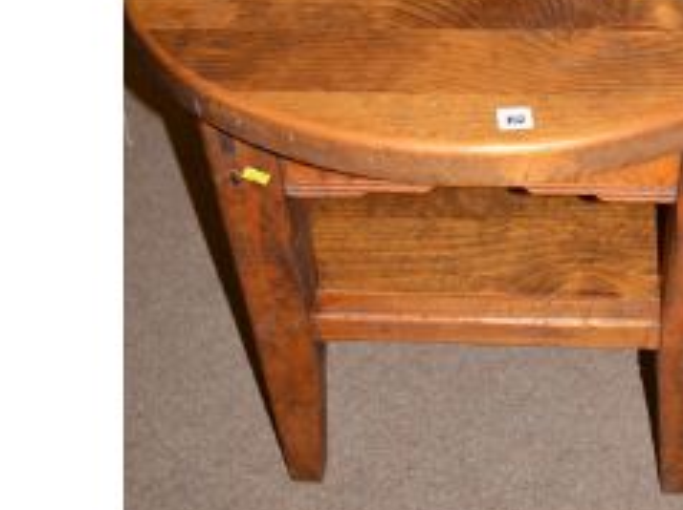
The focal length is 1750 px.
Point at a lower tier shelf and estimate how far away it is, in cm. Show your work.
Position in the image: (486, 270)
Endpoints: (317, 262), (658, 276)
Span in the image = sqrt((658 - 317)**2 + (276 - 262)**2) = 341 px
Real span ~ 34.4 cm
Distance = focal length * real span / span in the image = 1750 * 34.4 / 341 = 176.5 cm
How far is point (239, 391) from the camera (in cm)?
204.0
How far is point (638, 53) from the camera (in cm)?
151.0
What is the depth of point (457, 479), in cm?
193.2
